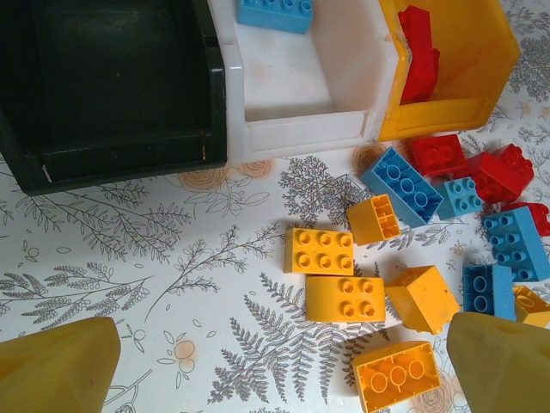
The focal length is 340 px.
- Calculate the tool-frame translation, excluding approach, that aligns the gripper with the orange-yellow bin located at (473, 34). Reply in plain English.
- The in-plane displacement from the gripper axis to the orange-yellow bin located at (473, 34) amounts to 16.7cm to the right and 8.1cm up.
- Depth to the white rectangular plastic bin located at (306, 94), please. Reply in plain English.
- From where the picture was taken, the white rectangular plastic bin located at (306, 94) is about 29.0cm away.
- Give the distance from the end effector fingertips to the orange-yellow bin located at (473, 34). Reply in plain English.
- The Euclidean distance from the gripper fingertips to the orange-yellow bin located at (473, 34) is 31.6cm.
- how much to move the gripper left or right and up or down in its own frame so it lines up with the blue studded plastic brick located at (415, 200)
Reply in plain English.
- The alignment correction needed for the blue studded plastic brick located at (415, 200) in the gripper frame is 10.9cm to the right and 4.2cm down.
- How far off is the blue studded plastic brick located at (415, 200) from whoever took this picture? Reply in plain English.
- The blue studded plastic brick located at (415, 200) has a depth from the camera of 27.1cm.
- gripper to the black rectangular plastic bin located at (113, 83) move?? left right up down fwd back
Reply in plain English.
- For the jaws to reach the black rectangular plastic bin located at (113, 83), they need to travel 12.3cm to the left, 4.7cm up and 19.0cm forward.
